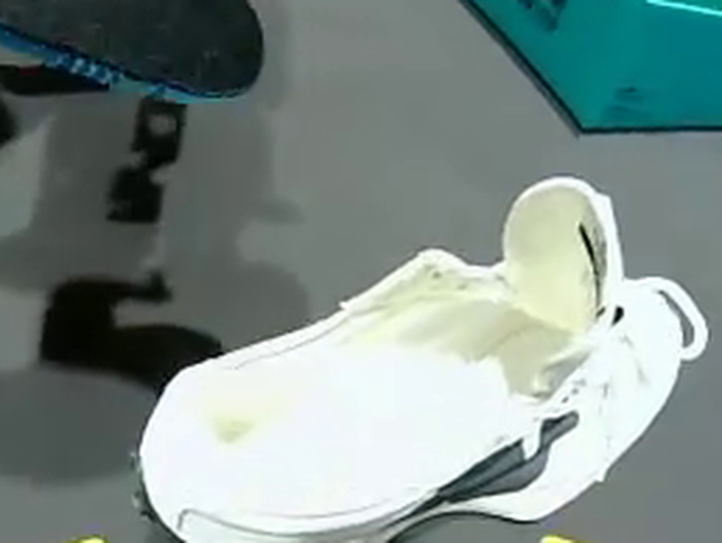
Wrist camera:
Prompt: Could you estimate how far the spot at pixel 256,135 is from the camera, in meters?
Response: 0.427

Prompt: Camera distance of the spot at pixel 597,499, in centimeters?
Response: 28.8

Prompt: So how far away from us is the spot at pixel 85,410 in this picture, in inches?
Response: 11.2

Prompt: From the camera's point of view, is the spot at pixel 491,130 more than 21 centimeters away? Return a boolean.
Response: true

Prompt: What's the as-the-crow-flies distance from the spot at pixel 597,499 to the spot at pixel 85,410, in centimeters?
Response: 28.1

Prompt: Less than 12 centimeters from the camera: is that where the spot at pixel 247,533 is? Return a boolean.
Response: false

